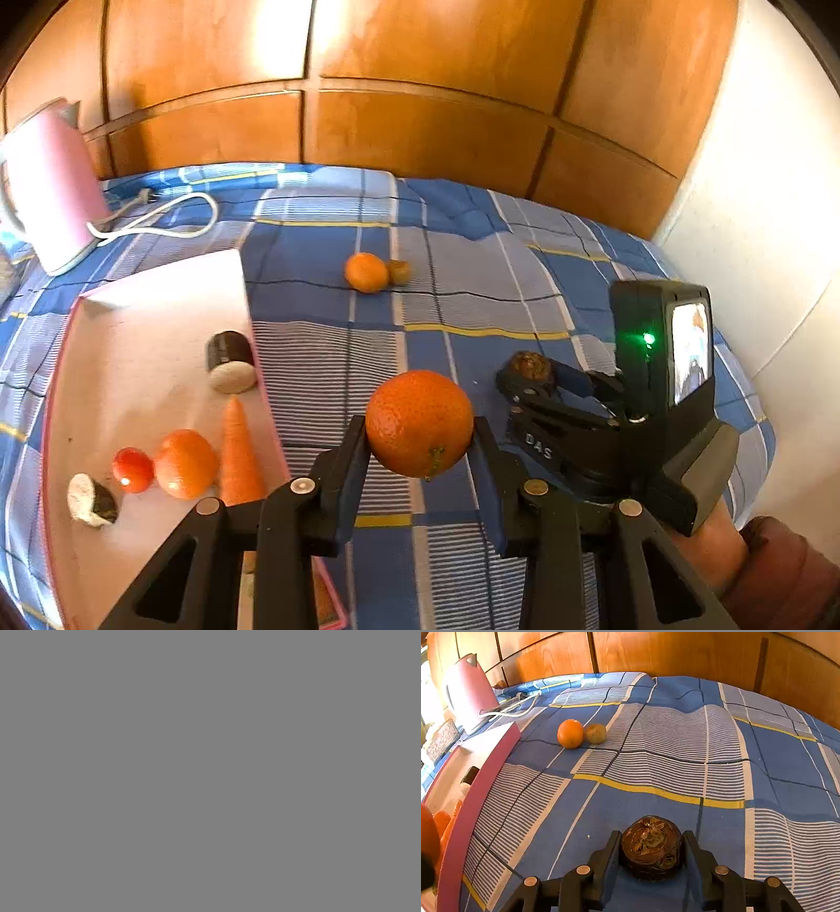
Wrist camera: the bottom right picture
The dark brown round fruit @ (651, 846) is approximately four centimetres in width.
